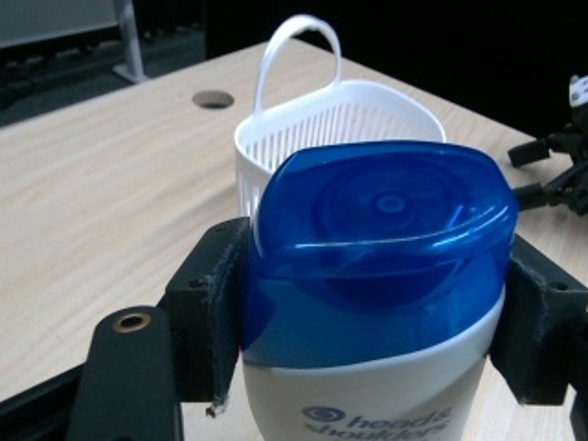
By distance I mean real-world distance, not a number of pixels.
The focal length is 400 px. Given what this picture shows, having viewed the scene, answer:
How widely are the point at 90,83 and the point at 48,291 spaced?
171.0 centimetres

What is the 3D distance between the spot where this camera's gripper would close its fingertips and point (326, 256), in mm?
47

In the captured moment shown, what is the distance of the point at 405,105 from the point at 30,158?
1.094 ft

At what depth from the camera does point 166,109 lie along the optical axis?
0.459m

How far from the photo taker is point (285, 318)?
7.3 cm

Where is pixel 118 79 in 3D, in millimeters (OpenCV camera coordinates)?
(-752, -607, 1769)

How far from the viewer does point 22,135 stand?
397 millimetres

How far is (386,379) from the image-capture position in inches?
2.93

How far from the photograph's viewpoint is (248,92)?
0.507 metres

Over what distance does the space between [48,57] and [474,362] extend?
221.4 centimetres

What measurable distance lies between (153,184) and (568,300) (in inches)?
13.66

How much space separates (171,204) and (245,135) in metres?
0.114

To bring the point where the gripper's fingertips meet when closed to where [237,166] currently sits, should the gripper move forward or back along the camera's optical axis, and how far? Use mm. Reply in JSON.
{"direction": "forward", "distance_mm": 138}

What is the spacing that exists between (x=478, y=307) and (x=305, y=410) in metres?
0.040

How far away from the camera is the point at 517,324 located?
3.03 inches

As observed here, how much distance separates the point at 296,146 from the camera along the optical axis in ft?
1.027

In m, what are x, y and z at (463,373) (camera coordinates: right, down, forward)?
(0.035, 0.031, 0.079)

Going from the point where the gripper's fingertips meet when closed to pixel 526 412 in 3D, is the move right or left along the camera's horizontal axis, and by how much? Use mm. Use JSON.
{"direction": "right", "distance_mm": 132}

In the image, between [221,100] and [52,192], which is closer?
[52,192]

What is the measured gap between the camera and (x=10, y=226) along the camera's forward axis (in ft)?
1.031

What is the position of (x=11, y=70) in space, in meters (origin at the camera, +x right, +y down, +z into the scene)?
(-1.163, -0.620, 1.725)

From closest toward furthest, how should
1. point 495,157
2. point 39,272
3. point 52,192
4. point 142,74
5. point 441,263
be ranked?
point 441,263 → point 39,272 → point 52,192 → point 495,157 → point 142,74

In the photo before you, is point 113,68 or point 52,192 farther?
point 113,68

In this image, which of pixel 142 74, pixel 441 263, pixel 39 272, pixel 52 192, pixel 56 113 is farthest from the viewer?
pixel 142 74

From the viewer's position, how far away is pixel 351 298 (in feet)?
0.225

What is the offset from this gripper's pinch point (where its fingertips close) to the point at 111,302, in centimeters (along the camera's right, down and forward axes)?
(-14.0, 4.7, 16.3)

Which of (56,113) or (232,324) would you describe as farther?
(56,113)
